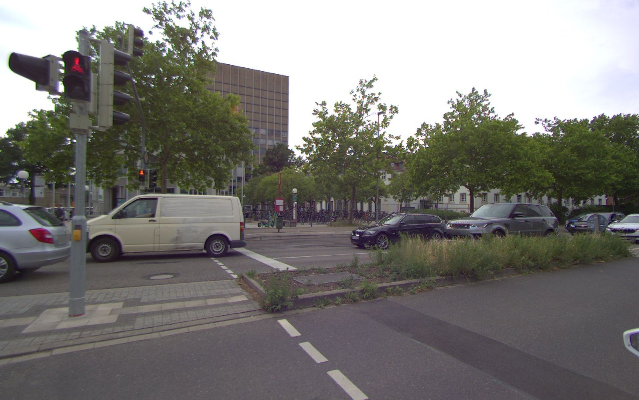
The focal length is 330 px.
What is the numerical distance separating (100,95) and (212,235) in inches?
251

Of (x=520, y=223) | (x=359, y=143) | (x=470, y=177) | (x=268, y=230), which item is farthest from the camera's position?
(x=470, y=177)

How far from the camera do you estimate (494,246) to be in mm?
8215

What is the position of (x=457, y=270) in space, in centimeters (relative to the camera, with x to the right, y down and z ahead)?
(273, 133, 664)

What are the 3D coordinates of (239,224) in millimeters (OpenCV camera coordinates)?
(-2657, 676, 10564)

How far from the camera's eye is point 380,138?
25.4 metres

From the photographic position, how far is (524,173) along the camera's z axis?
2811cm

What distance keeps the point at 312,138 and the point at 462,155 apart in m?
13.1

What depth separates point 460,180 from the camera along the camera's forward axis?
91.1 feet

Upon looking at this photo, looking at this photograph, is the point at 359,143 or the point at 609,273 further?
the point at 359,143

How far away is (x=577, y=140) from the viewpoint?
34999 mm

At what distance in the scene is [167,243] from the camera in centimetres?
971

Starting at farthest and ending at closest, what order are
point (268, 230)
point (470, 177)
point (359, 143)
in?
point (470, 177) → point (359, 143) → point (268, 230)

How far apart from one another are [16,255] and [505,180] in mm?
30654

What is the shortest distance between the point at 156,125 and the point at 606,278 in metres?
18.9

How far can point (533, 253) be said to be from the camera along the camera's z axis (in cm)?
835

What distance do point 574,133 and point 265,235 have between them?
36.5 m

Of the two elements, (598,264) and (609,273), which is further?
(598,264)

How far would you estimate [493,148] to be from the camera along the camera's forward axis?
94.5ft

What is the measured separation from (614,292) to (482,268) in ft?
7.30

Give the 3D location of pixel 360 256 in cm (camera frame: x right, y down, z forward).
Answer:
(120, 162, 1026)

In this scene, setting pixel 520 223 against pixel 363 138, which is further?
pixel 363 138

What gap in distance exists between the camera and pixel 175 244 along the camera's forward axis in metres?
9.80
